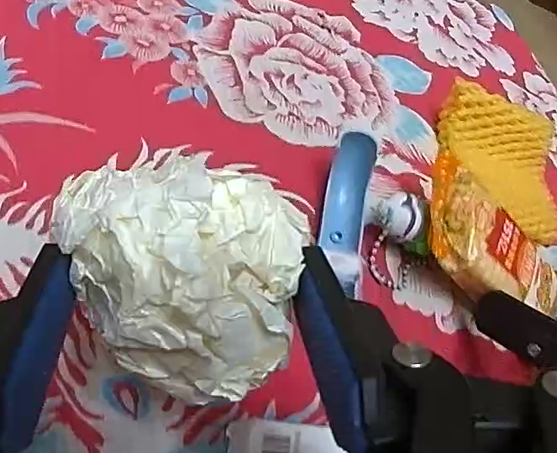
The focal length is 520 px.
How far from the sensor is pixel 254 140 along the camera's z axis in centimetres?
22.6

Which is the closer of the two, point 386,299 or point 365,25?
point 386,299

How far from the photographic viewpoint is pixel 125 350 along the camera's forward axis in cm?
11.1

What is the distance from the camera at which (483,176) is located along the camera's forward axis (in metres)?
0.250

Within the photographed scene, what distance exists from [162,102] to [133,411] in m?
0.131

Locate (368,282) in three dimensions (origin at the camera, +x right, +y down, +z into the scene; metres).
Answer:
(0.038, 0.024, 0.213)

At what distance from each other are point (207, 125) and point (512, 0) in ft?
7.225

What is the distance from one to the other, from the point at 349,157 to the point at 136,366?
129 millimetres

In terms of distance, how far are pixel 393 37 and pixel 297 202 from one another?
6.38 inches

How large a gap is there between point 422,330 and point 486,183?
0.085 meters

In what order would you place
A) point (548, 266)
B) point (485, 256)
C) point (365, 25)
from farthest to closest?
1. point (365, 25)
2. point (548, 266)
3. point (485, 256)

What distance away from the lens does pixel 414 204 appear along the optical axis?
210mm

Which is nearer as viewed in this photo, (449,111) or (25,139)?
(25,139)

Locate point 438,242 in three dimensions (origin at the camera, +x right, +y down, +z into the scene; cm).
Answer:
(6.5, 0.8, 20.2)

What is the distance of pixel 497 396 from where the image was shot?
8.0cm

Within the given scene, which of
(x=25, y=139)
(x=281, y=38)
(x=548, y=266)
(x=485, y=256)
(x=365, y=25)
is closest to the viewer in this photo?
(x=25, y=139)

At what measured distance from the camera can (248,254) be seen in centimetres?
10.4

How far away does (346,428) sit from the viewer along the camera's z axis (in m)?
0.079

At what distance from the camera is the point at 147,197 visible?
0.350 ft

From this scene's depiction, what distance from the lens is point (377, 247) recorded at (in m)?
0.222

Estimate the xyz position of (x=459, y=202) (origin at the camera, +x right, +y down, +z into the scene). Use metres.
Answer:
(0.077, -0.008, 0.210)

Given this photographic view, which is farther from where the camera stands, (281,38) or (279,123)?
(281,38)

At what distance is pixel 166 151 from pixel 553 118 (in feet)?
0.994
